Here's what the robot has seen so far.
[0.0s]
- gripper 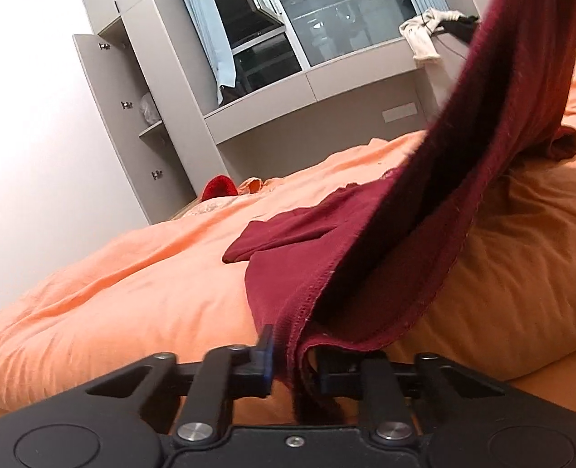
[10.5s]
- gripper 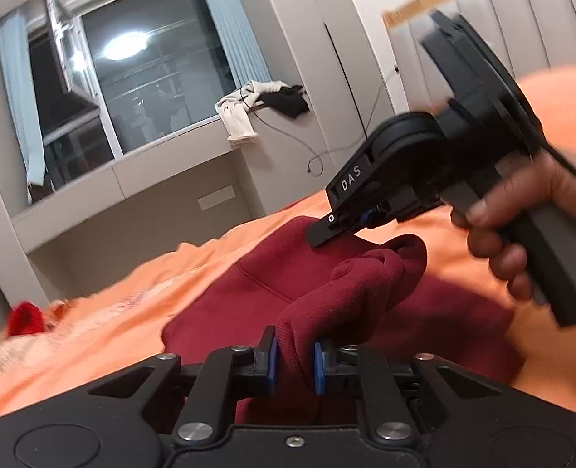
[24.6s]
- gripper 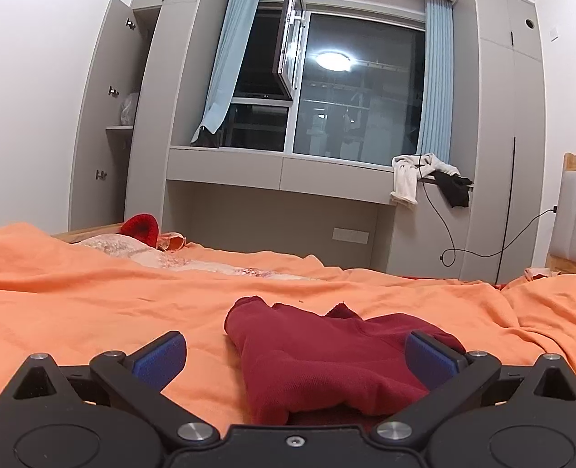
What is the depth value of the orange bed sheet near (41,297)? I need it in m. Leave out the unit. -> 0.43
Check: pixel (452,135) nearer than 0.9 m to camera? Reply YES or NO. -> NO
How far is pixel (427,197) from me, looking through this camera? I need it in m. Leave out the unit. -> 1.89
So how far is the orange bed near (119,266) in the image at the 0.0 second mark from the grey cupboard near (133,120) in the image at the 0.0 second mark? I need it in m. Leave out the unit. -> 2.02
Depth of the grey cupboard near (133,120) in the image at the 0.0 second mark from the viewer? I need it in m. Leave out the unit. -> 2.25
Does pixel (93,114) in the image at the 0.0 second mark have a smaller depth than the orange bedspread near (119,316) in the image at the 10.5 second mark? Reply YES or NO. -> NO
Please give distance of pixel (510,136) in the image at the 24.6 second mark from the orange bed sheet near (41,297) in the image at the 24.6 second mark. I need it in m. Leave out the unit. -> 2.44
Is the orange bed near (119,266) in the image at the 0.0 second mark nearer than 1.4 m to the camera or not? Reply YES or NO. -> YES
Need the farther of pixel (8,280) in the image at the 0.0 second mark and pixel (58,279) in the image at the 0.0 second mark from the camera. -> pixel (8,280) in the image at the 0.0 second mark
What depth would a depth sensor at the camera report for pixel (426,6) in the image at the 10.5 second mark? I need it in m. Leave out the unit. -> 1.18
